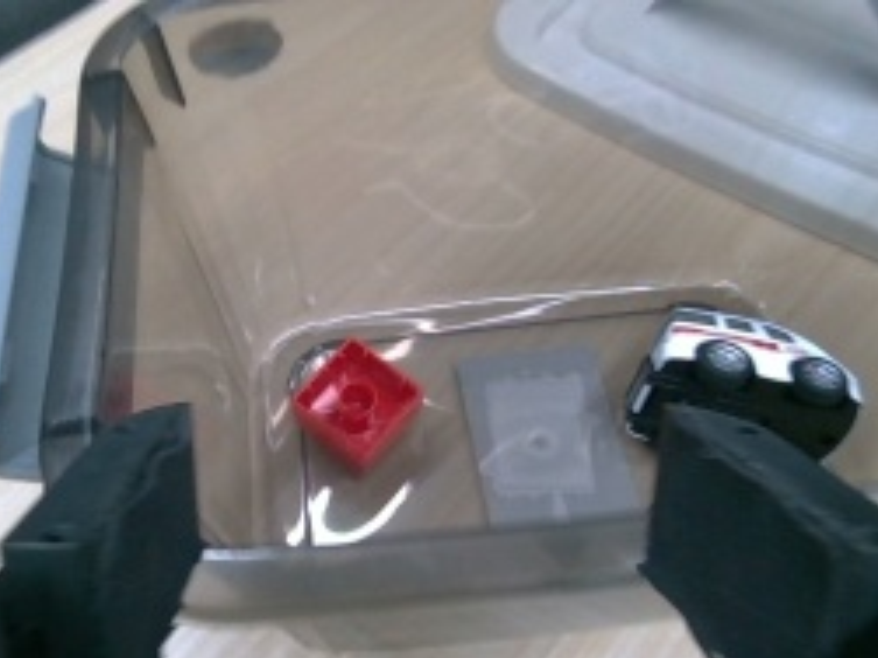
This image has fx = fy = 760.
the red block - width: 3.6 cm
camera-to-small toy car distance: 22.6 cm
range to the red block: 25.7 cm
